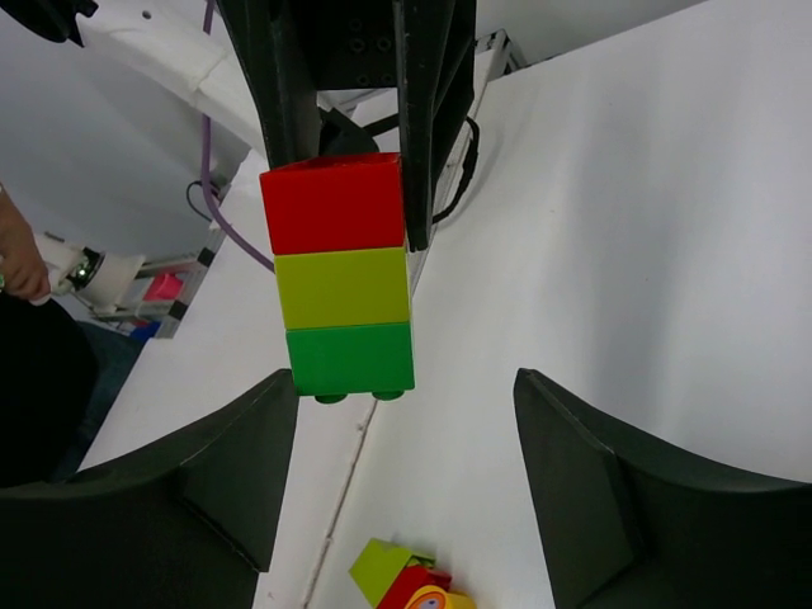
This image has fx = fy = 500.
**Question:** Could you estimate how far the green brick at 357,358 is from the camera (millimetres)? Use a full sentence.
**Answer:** The camera is separated from the green brick at 357,358 by 128 mm.

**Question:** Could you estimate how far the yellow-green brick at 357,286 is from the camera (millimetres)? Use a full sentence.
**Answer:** The camera is separated from the yellow-green brick at 357,286 by 121 mm.

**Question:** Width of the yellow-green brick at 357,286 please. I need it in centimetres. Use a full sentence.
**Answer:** The width of the yellow-green brick at 357,286 is 1.8 cm.

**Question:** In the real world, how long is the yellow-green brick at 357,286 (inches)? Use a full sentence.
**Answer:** In real life, the yellow-green brick at 357,286 is about 1.2 in long.

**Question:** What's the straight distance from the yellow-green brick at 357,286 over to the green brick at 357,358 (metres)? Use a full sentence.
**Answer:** The distance of the yellow-green brick at 357,286 from the green brick at 357,358 is about 0.019 m.

